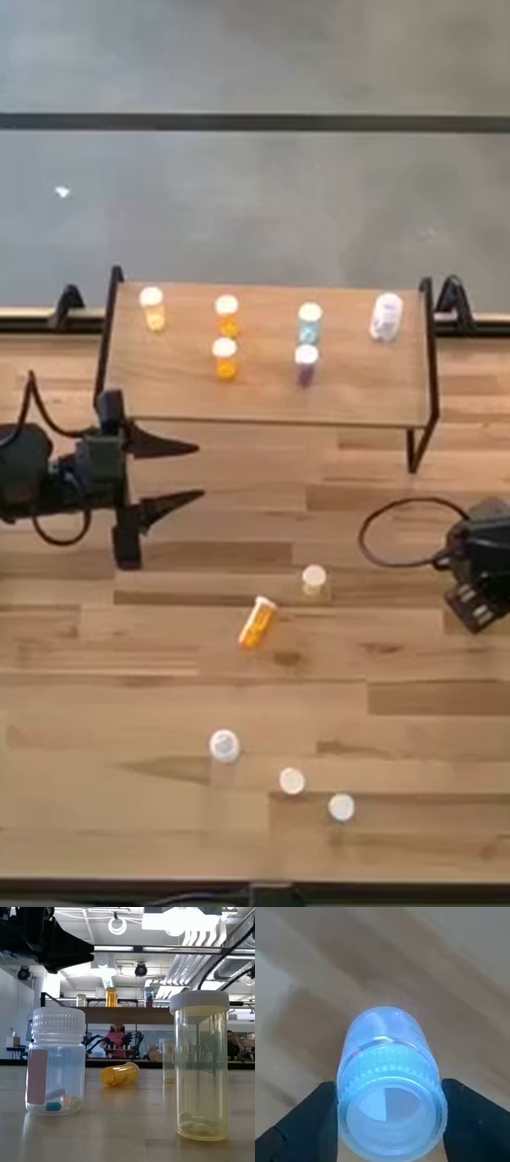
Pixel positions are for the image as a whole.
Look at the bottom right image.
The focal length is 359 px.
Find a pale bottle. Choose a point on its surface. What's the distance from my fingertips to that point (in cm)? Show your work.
Where the fingertips would meet: pixel (391, 1095), depth ≈ 10.9 cm
Pale bottle: pixel (385, 1084), depth ≈ 9.0 cm
Ahead = object depth - fingertip depth = 9.0 - 10.9 = -1.9 cm
Right of the fingertips ≈ -0.3 cm
Down from the fingertips ≈ -0.6 cm
Straight-line distance = √(ahead² + right² + down²) = √((-1.9)² + (-0.3)² + (-0.6)²) = 2.0 cm
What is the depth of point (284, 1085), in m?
0.173
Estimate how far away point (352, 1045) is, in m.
0.113
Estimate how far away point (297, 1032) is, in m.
0.163
